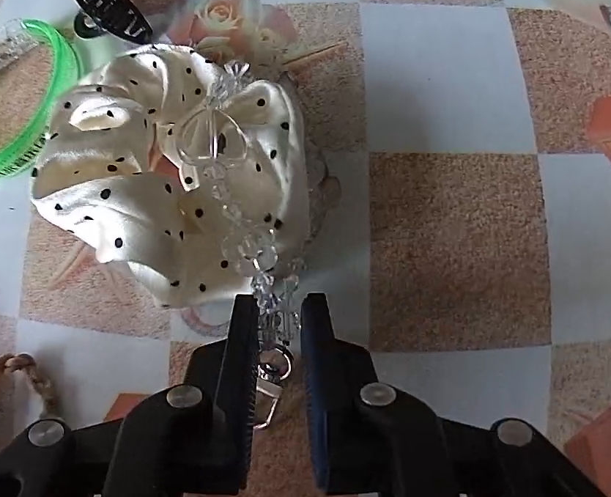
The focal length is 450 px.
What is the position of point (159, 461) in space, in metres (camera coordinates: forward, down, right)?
(0.063, 0.034, -0.022)

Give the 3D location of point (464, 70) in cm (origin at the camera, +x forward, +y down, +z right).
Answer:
(15.3, -6.5, 6.1)

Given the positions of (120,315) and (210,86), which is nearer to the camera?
(210,86)

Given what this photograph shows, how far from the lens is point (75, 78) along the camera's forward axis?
0.520 ft

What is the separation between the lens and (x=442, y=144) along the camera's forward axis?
0.15 metres

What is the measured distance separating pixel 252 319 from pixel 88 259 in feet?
0.26

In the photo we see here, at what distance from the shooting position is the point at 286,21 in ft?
0.53

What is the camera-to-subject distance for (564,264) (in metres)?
0.14

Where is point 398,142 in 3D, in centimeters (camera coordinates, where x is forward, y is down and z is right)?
(15.0, -3.6, 3.2)

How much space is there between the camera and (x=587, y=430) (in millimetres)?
125

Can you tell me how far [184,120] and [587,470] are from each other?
0.580 ft

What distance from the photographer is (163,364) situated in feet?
0.47

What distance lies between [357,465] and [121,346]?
0.10 meters

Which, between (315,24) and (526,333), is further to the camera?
(315,24)

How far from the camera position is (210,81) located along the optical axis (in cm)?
12.4

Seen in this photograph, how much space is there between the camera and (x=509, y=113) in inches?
5.84

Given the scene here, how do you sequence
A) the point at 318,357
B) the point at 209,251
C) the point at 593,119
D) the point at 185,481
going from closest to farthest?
the point at 185,481, the point at 318,357, the point at 209,251, the point at 593,119

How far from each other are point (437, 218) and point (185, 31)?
0.404 feet

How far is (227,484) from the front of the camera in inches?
2.77

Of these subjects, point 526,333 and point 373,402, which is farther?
point 526,333

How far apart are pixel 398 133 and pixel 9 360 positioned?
161mm

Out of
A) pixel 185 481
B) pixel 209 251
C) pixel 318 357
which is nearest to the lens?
pixel 185 481

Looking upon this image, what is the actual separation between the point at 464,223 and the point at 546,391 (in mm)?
64
